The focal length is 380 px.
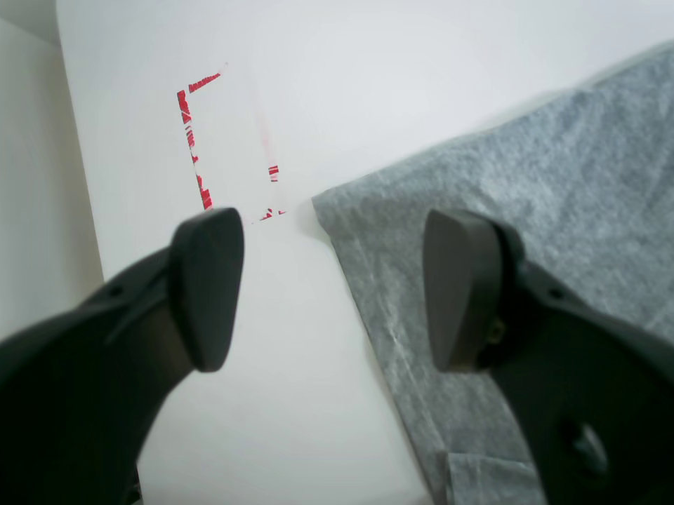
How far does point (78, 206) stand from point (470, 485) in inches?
24.48

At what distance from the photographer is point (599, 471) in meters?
0.062

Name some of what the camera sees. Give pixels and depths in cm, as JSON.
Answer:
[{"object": "red dashed marking", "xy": [194, 148], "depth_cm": 37.5}]

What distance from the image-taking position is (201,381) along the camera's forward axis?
0.353 meters

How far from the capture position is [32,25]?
0.558 metres

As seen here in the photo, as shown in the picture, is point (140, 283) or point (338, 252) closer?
point (140, 283)

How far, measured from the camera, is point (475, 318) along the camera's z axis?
0.267ft

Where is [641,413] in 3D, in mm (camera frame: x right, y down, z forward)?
(45, 24, 55)

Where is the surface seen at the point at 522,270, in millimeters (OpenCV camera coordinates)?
(39, 4, 80)

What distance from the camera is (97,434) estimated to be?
6.6cm

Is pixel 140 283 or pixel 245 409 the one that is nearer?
pixel 140 283

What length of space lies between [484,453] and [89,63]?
55.7cm

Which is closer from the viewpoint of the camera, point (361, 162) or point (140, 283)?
point (140, 283)

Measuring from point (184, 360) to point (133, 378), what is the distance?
1.6 centimetres

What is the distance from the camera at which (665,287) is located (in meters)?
0.221

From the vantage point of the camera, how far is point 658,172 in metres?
0.225

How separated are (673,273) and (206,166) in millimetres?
368

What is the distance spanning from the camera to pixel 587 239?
0.783ft
